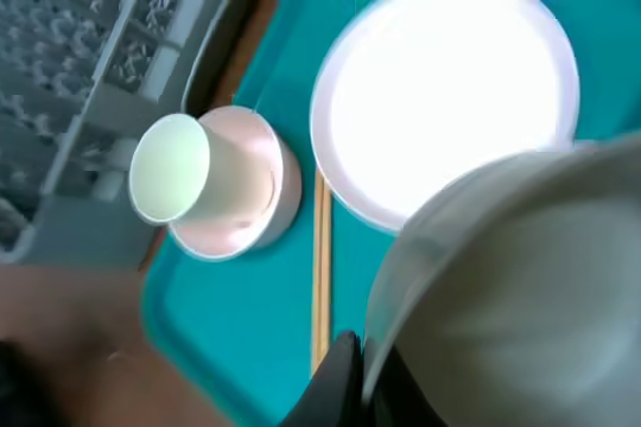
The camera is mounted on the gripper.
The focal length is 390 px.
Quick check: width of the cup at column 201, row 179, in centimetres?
around 6.7cm

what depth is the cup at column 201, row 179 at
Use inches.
around 9.8in

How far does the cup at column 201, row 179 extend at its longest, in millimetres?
around 97mm

